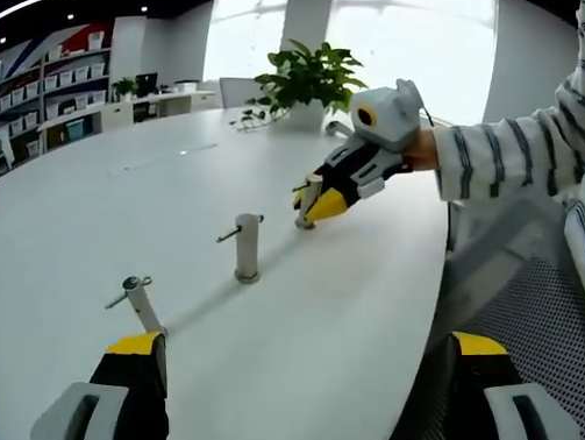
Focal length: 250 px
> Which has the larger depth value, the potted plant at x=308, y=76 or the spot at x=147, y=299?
potted plant at x=308, y=76
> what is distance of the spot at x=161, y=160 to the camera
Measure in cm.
48.9
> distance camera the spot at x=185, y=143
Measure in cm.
60.3
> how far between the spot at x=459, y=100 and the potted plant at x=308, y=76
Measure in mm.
1848
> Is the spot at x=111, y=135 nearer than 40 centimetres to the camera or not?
Nope.
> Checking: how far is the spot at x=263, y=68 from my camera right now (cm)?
290.4
